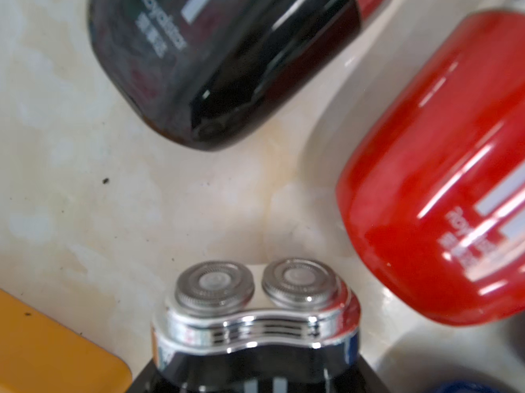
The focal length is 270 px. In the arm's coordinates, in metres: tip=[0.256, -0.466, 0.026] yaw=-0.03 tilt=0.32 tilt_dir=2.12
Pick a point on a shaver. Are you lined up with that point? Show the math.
Shaver: at (256, 377)
Going straight down, the gripper lands at: (260, 359)
Offset right in the image: about 0.003 m
Offset up in the image: about 0.018 m (measured parallel to the ground, though from here the point appears below the landing spot)
Image right, in the arm's axes = (cos(yaw), sin(yaw)) = (cos(-0.03), sin(-0.03)) = (1.000, -0.030)
Image up, in the arm's axes = (-sin(yaw), cos(yaw)) = (0.030, 1.000)
Move = offset right * image right + offset up * image up = 0.003 * (1.000, -0.030) + 0.018 * (0.030, 1.000) = (0.004, 0.018) m
Target = tip + move = (0.256, -0.466) + (0.004, 0.018) = (0.260, -0.448) m
Length of the move = sqrt(0.004^2 + 0.018^2) = 0.018 m
Lined up (within 0.02 m)? 0.018 < 0.02, so yes
